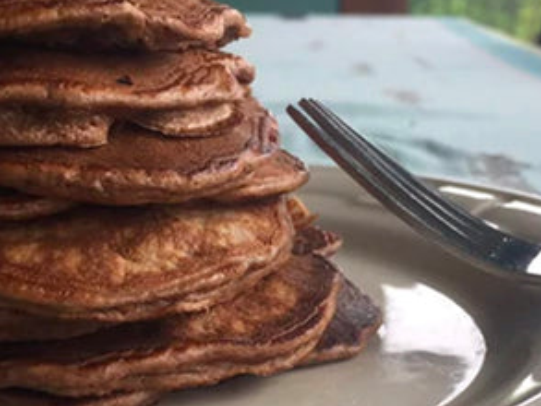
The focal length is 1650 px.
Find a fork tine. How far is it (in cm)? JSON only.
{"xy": [408, 191], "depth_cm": 35.6}
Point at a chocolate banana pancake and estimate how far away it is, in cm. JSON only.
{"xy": [264, 179], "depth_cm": 30.5}
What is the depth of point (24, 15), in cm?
27.2
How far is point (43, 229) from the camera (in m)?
0.281
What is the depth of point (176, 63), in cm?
29.3
